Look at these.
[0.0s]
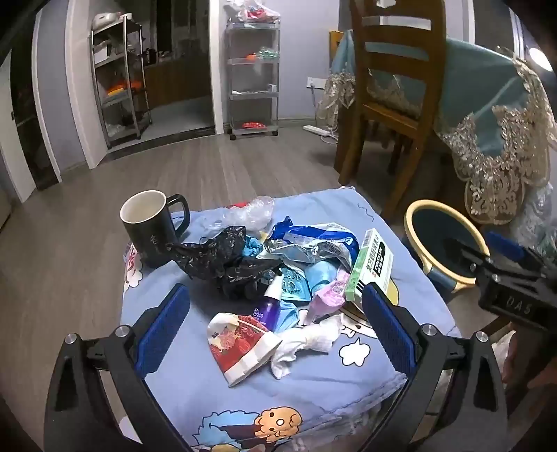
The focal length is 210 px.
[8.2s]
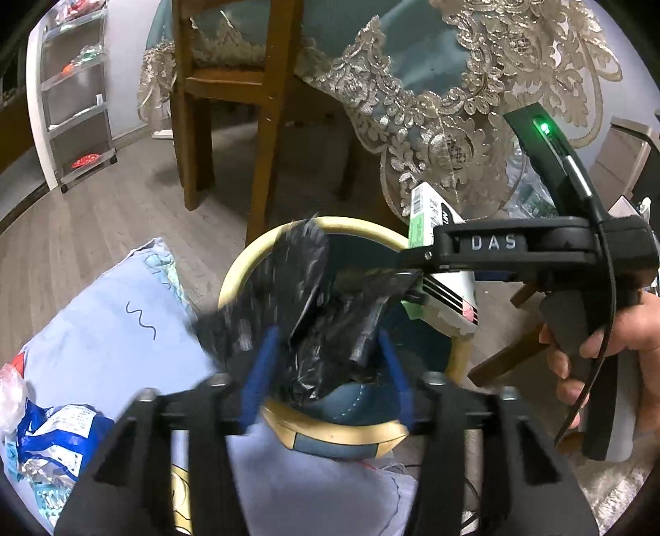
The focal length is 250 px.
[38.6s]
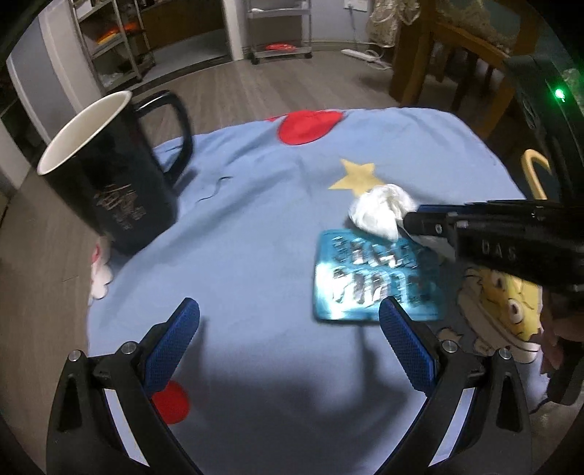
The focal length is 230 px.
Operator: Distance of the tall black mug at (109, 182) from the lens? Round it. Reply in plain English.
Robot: About 4 in from the camera.
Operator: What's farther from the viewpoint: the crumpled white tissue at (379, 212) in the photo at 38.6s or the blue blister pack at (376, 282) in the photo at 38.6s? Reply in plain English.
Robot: I think the crumpled white tissue.
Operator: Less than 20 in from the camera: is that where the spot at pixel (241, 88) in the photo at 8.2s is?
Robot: Yes
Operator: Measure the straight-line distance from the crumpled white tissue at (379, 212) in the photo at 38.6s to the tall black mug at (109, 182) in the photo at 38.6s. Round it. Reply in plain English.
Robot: Around 7 in.
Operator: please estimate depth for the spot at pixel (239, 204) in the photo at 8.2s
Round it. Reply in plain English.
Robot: Maybe 29 in.
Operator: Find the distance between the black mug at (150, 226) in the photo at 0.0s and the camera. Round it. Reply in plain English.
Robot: The camera is 11 in from the black mug at (150, 226) in the photo at 0.0s.
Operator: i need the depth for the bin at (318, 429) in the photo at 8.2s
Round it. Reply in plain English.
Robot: 6 in.
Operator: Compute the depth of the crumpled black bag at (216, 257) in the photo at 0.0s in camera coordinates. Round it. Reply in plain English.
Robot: Around 11 in.
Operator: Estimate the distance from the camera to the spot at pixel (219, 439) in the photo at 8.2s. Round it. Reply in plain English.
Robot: It's about 2 in away.
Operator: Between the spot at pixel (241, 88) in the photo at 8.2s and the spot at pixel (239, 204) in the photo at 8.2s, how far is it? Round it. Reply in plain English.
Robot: ~17 in
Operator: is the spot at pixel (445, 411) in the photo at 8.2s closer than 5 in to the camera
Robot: Yes
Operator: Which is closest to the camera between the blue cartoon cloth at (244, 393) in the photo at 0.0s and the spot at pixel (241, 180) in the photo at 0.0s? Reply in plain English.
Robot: The blue cartoon cloth at (244, 393) in the photo at 0.0s is the nearer one.
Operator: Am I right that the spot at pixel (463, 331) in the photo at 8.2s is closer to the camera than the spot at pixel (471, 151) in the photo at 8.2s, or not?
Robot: Yes
